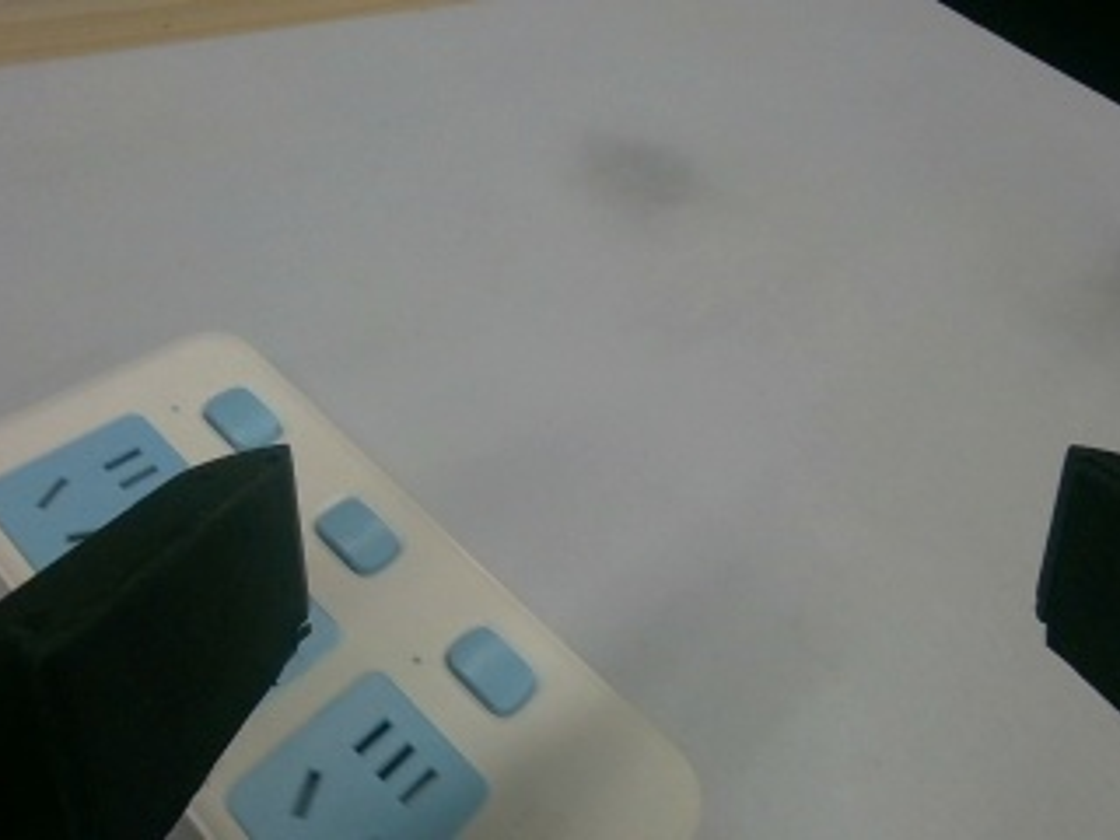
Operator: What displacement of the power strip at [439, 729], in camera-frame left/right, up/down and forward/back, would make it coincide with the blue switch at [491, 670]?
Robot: 9 millimeters to the right; 9 millimeters up; 10 millimeters forward
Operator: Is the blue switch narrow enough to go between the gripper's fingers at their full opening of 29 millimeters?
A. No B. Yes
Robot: B.
